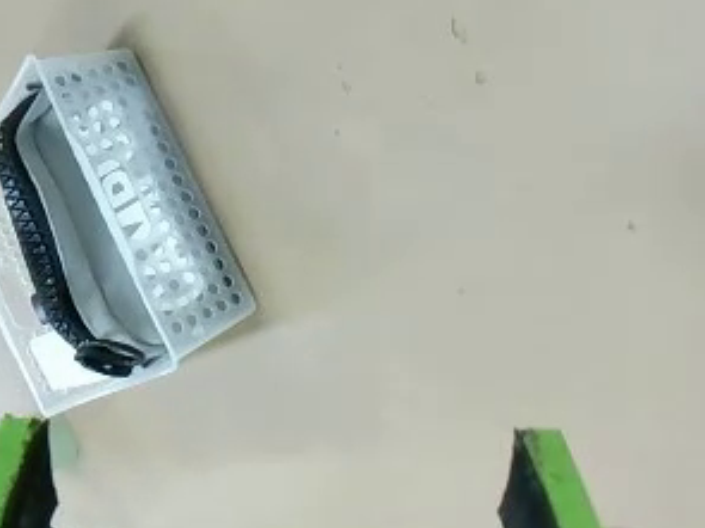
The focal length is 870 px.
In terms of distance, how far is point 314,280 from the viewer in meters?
0.464

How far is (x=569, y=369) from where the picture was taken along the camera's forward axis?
36.1 centimetres

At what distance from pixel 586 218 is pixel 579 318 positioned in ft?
0.144

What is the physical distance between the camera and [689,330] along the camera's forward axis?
1.022 ft

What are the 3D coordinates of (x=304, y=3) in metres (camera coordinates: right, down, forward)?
(-0.020, -0.119, 0.386)

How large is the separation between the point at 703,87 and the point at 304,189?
0.223m

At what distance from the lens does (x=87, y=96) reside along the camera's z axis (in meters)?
0.459

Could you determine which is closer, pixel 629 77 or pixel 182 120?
pixel 629 77

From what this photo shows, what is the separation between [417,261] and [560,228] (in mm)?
84

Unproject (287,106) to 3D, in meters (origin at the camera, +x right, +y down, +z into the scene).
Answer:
(-0.031, -0.078, 0.424)

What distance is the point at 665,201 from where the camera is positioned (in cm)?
30.0

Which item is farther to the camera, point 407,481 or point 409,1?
point 407,481

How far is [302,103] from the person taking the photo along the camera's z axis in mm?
416

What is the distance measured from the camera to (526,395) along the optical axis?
387 mm

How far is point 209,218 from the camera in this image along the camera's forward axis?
0.502 m

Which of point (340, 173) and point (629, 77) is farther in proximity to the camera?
point (340, 173)

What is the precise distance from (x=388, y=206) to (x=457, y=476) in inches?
5.76

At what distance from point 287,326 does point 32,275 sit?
15.0 cm

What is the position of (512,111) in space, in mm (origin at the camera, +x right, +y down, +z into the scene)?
(64, -58, 334)

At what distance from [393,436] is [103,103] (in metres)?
0.244

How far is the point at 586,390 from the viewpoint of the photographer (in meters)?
0.358
